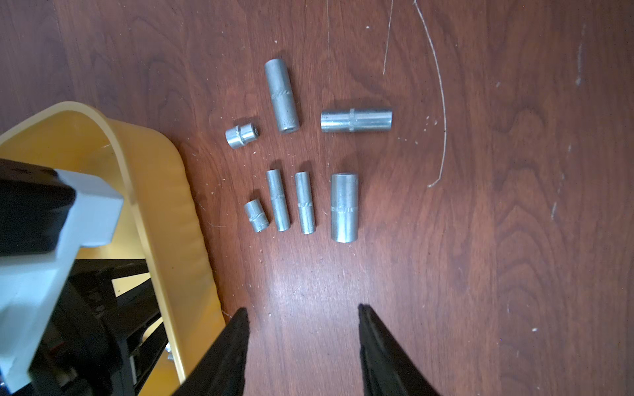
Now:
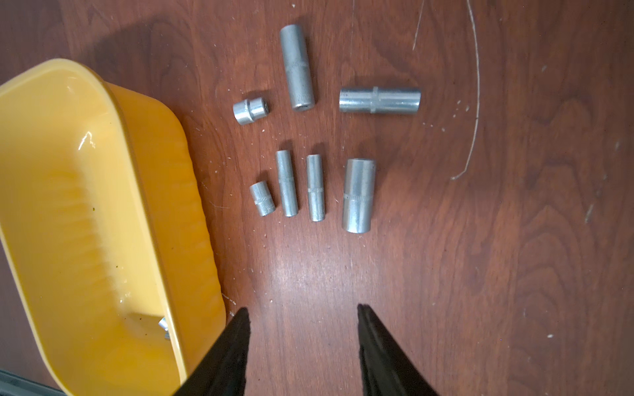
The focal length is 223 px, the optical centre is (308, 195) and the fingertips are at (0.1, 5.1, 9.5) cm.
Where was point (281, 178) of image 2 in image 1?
[273, 196]
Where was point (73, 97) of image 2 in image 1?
[78, 133]
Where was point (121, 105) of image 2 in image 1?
[122, 137]
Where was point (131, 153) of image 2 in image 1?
[133, 182]
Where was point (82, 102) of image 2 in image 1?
[86, 137]
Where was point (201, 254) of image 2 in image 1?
[200, 271]
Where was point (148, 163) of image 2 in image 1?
[148, 190]
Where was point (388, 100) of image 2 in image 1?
[364, 120]
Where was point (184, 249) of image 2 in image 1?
[183, 268]
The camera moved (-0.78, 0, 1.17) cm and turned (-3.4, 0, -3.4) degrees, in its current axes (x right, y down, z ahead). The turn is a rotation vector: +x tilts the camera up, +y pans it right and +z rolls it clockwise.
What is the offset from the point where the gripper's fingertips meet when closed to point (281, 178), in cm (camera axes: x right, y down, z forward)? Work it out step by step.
In image 1: (273, 196)
Lens distortion: small
With the camera's turn undone = (273, 196) rotated by (3.4, 0, 3.4) degrees = (273, 181)
Disparity in x = 273 − 281 = -8 px, too small to triangulate
Depth ≈ 16.5 cm
Right of the camera ≈ -2.0 cm
Down from the camera ≈ -1.1 cm
From the fingertips = (right, down, depth) − fingertips = (-2.0, -1.1, 16.5) − (0.1, 5.1, 9.5) = (-2.1, -6.2, 7.0) cm
Would closing now pinch that exact spot? no
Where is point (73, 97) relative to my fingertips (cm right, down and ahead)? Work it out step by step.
In image 1: (78, 133)
Lens distortion: small
With the camera's turn undone = (78, 133) rotated by (3.4, 0, 3.4) degrees = (78, 105)
Disparity in y = 105 − 97 = 8 px, too small to triangulate
Depth ≈ 17.2 cm
Right of the camera ≈ -18.2 cm
Down from the camera ≈ -7.0 cm
From the fingertips = (right, down, depth) − fingertips = (-18.2, -7.0, 17.2) − (0.1, 5.1, 9.5) = (-18.3, -12.1, 7.7) cm
Would closing now pinch that exact spot? no
